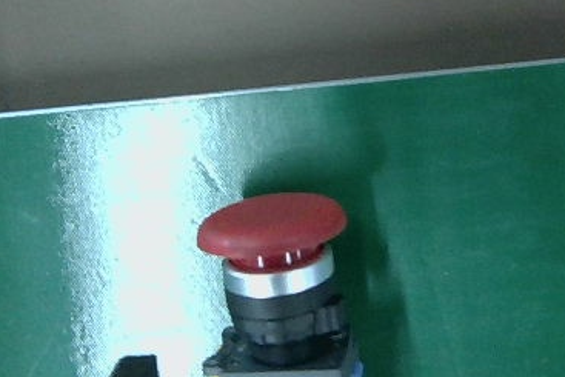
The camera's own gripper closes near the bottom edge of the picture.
Query: distance left right from fingers to the red button (centimetres)?
Result: left: 2.4 centimeters
Query: tell me up or down in the wrist image to point at the red button
Result: up
Query: Compute the distance along the gripper's forward axis from the finger tips to the red button. (Unit: centimetres)
Result: roughly 2.6 centimeters
